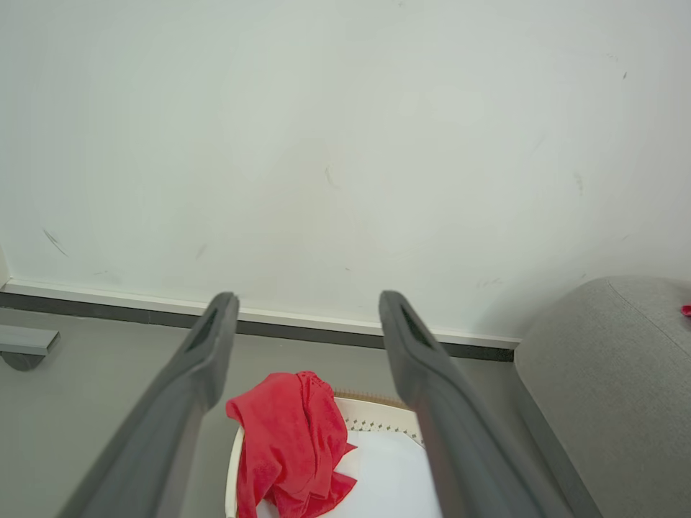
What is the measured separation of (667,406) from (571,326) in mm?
174

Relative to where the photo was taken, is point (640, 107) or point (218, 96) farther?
point (640, 107)

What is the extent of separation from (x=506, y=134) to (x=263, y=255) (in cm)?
45.8

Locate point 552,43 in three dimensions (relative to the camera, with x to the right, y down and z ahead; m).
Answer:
(0.295, -0.308, 0.539)

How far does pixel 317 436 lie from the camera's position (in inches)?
17.46

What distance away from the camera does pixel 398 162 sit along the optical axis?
0.600m

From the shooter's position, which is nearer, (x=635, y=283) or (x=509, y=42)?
(x=509, y=42)

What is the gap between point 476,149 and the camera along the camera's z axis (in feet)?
1.996

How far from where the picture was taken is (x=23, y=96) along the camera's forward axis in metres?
0.460

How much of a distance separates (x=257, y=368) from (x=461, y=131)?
563mm

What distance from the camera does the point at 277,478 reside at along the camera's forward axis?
37.0 centimetres

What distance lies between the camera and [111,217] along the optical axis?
0.576 m

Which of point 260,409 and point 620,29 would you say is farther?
point 620,29

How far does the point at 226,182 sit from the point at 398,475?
1.724 ft

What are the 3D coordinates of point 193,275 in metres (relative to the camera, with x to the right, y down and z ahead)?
(-0.299, 0.033, 0.661)

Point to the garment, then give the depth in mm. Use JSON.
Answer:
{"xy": [289, 434], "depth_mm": 417}

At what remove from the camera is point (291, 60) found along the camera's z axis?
0.499m

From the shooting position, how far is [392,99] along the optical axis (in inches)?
21.56
